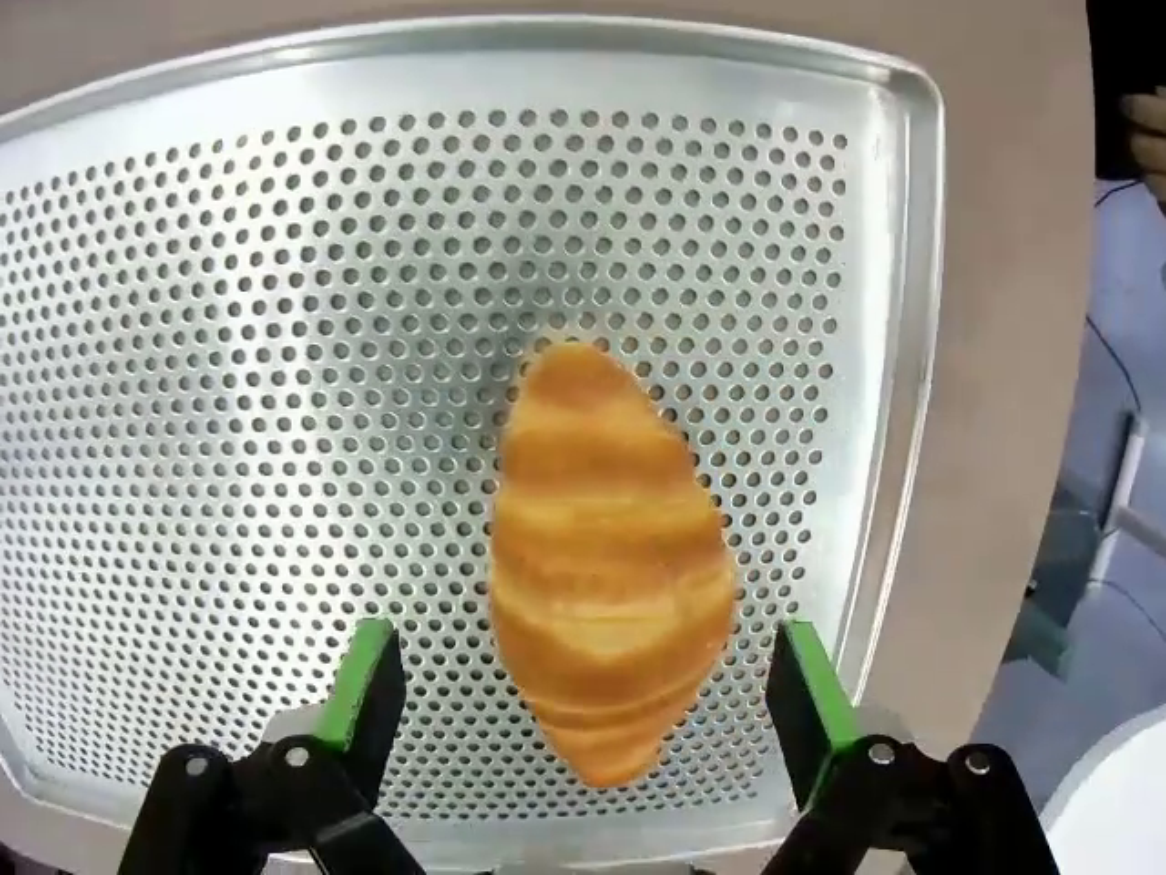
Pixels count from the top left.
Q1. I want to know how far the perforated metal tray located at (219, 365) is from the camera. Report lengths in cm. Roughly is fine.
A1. 17 cm.

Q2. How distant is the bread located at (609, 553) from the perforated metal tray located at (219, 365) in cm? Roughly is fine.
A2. 13 cm.

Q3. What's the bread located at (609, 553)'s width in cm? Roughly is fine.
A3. 7 cm.

